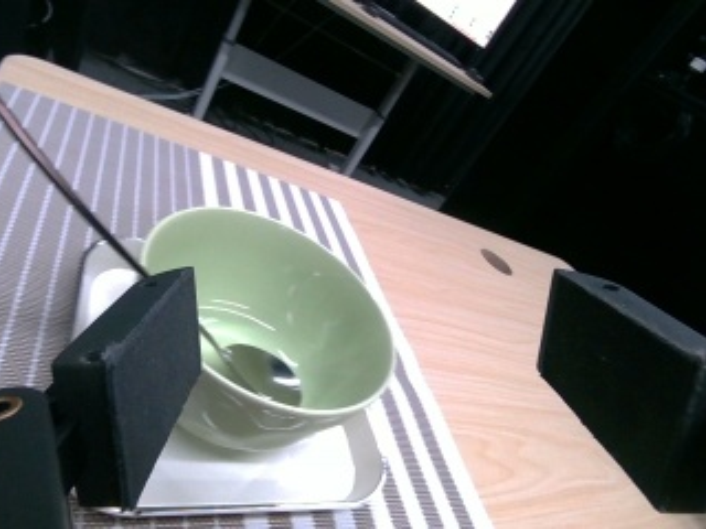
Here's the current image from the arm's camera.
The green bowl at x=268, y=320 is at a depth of 26.8 centimeters.
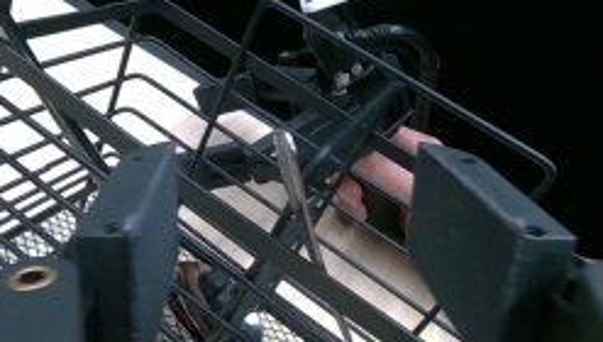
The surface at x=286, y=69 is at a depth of 33.6 centimeters.
